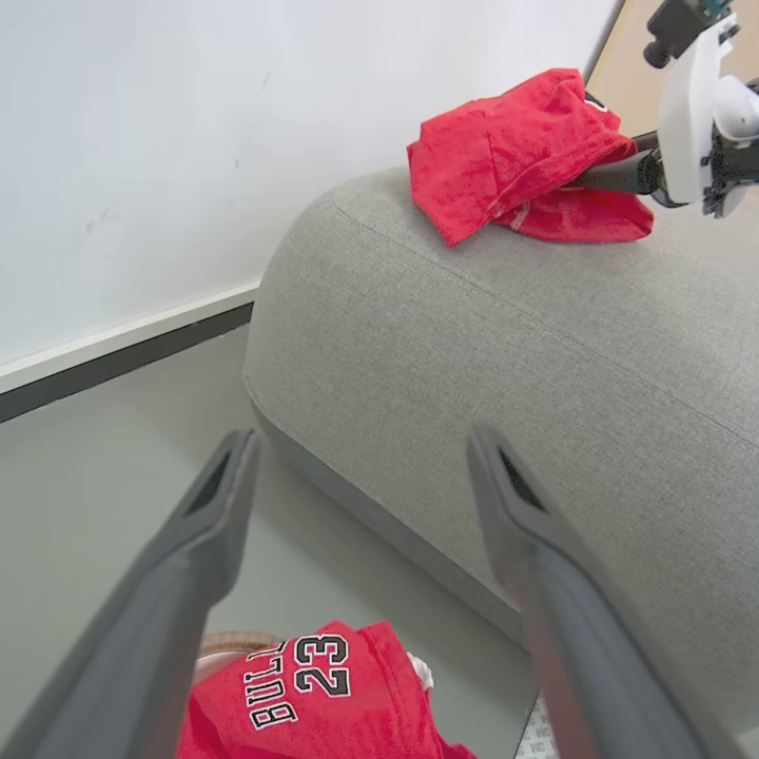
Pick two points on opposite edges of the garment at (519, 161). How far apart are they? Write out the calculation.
Actual span ≈ 16.6 cm
Edges: (411, 173), (635, 150)
Span in the image = √((635 − 411)² + (173 − 150)²) = 225 px
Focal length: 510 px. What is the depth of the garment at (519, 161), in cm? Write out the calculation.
Depth = focal length × actual span / span in the image = 510 × 16.6 / 225 = 37.6 cm
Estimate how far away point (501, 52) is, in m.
0.943
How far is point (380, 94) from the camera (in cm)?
75.7
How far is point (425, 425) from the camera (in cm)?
40.7
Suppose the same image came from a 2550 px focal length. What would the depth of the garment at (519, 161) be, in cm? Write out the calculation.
Depth = focal length × actual span / span in the image = 2550 × 16.6 / 225 = 188.1 cm
